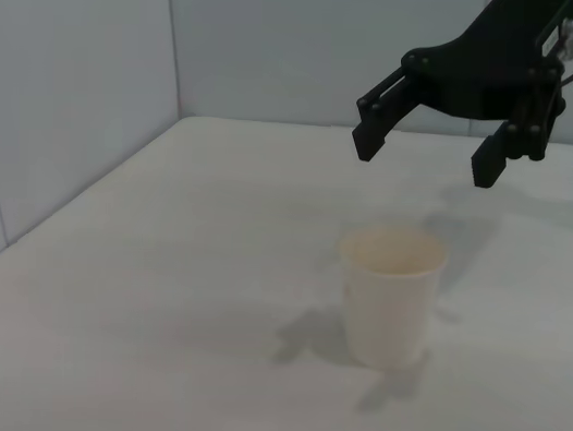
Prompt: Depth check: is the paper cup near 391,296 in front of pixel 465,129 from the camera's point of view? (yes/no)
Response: yes

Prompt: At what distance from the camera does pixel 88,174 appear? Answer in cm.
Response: 72.1 cm

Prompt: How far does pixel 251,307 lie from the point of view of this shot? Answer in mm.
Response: 525 mm

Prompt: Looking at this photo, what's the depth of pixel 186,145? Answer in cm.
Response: 84.2 cm

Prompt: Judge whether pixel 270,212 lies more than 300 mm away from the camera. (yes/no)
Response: yes

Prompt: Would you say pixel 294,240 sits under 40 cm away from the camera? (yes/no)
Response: no

